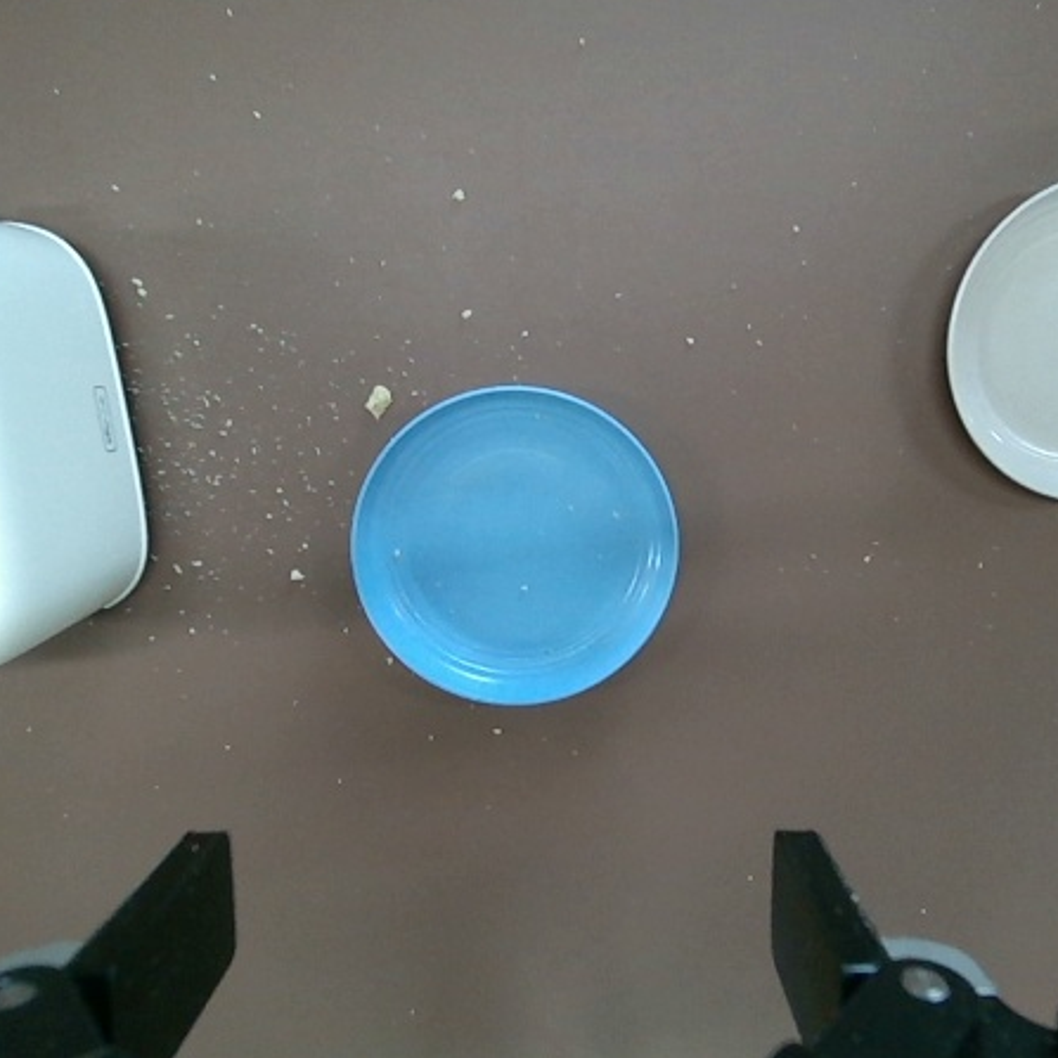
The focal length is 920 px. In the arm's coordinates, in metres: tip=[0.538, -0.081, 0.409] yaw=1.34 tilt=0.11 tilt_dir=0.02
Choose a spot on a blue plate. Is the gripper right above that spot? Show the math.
Blue plate: at (517, 519)
Spot straight below the gripper: (528, 475)
Offset right in the image ≈ -0.008 m
Offset up in the image ≈ -0.028 m
Image right, in the arm's axes = (cos(yaw), sin(yaw)) = (cos(1.34), sin(1.34)) = (0.229, 0.973)
Image up, in the arm's axes = (-sin(yaw), cos(yaw)) = (-0.973, 0.229)
Move = offset right · image right + offset up · image up = -0.008 · (0.229, 0.973) + (-0.028) · (-0.973, 0.229) = (0.025, -0.014) m
Target = tip + move = (0.538, -0.081) + (0.025, -0.014) = (0.563, -0.095) m
Length of the move = √(0.025² + (-0.014)²) = 0.029 m
Lined up (within 0.02 m)? 0.029 ≥ 0.02, so no
